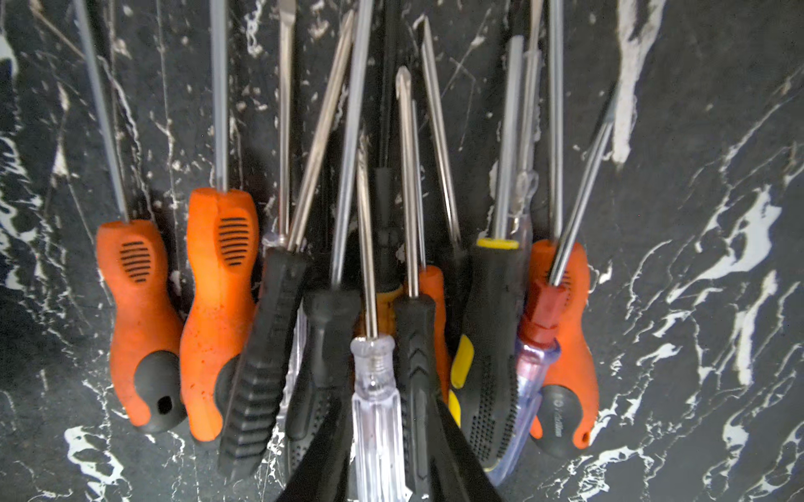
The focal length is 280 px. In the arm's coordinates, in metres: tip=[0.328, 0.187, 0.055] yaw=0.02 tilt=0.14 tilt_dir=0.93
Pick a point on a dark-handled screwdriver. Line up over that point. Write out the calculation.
Dark-handled screwdriver: at (258, 382)
Spot straight below the gripper: (391, 401)
Offset right in the image: about -0.042 m
Offset up in the image: about 0.016 m
Image right, in the arm's axes = (cos(yaw), sin(yaw)) = (cos(0.02), sin(0.02)) = (1.000, 0.020)
Image up, in the arm's axes = (-sin(yaw), cos(yaw)) = (-0.020, 1.000)
Move = offset right * image right + offset up * image up = -0.042 * (1.000, 0.020) + 0.016 * (-0.020, 1.000) = (-0.042, 0.015) m
Target = tip + move = (0.328, 0.187) + (-0.042, 0.015) = (0.286, 0.202) m
Distance to move = sqrt((-0.042)^2 + 0.015^2) = 0.045 m
Lined up to begin with (within 0.02 m)? 0.045 >= 0.02, so no
